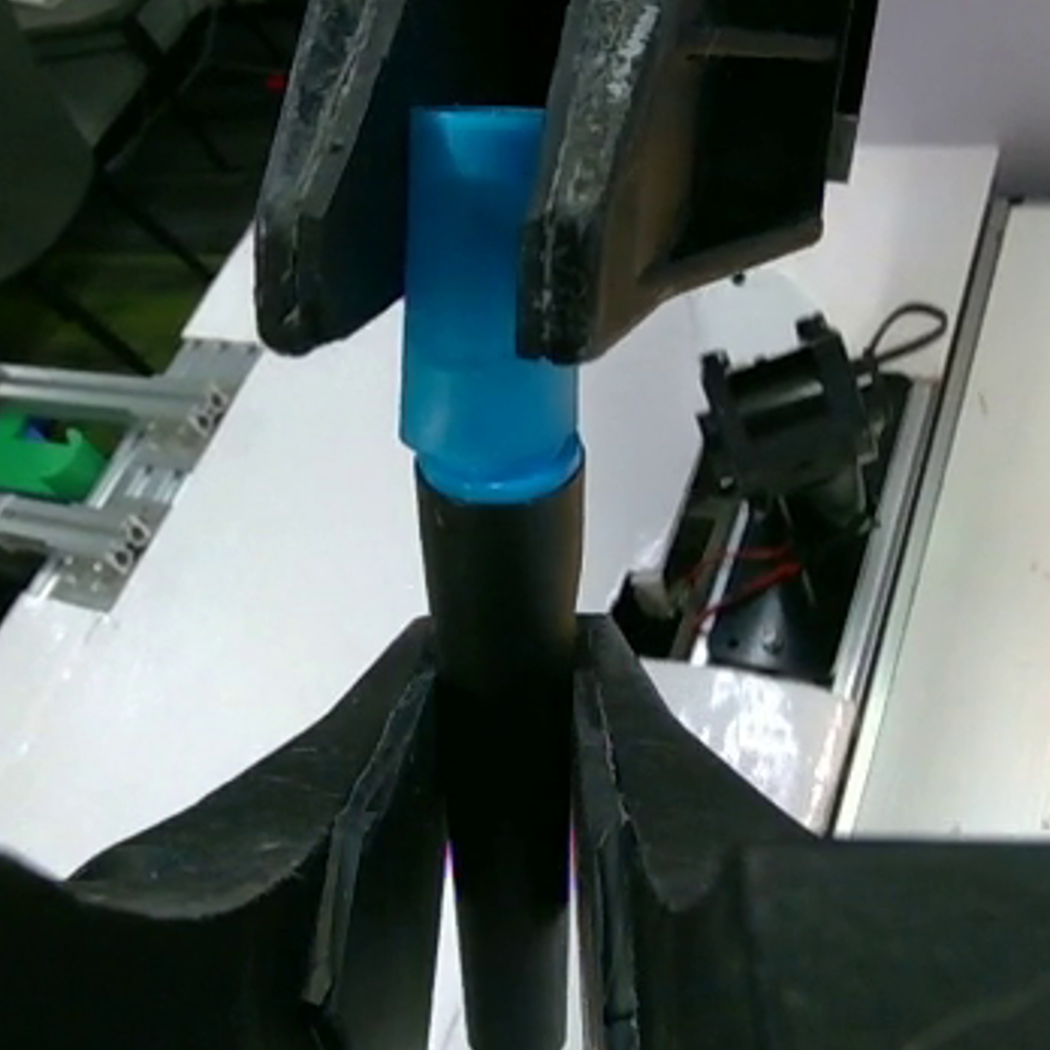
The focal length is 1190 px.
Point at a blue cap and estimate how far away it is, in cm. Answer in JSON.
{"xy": [484, 414], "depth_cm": 10.5}
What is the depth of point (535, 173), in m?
0.097
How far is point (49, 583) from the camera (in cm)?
84.3
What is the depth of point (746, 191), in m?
0.153
